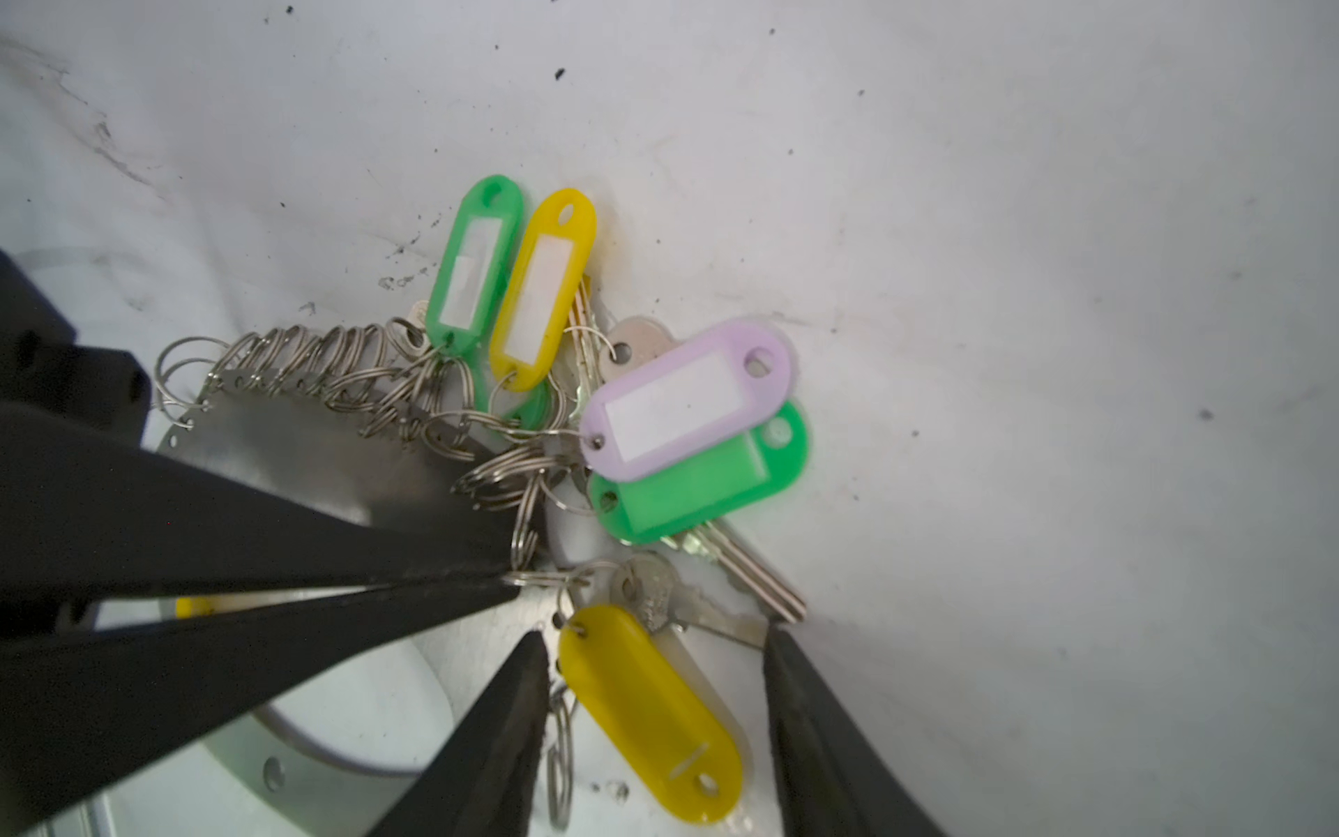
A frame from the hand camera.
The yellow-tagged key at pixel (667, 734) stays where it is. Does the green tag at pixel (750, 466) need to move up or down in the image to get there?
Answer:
down
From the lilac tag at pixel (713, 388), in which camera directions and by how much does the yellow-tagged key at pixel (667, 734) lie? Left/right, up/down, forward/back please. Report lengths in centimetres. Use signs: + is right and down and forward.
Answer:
(-1, +7, +0)
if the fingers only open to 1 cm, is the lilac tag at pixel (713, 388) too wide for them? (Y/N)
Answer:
Y.
